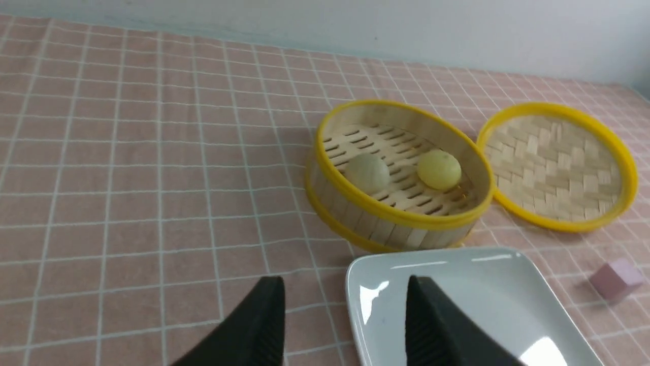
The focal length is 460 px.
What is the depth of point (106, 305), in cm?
38.6
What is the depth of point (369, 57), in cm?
83.5
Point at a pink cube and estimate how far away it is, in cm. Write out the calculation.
Position in the image: (617, 278)
Opposite edges: (598, 292), (633, 266)
Span in pixels = sqrt((633 - 598)^2 + (292 - 266)^2) = 44 px
Physical span: about 4.8 cm
Depth = focal length * physical span / span in pixels = 460 * 4.8 / 44 = 50.2 cm
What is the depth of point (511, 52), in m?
0.909
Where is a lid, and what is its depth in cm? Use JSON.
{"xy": [560, 160], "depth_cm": 66.7}
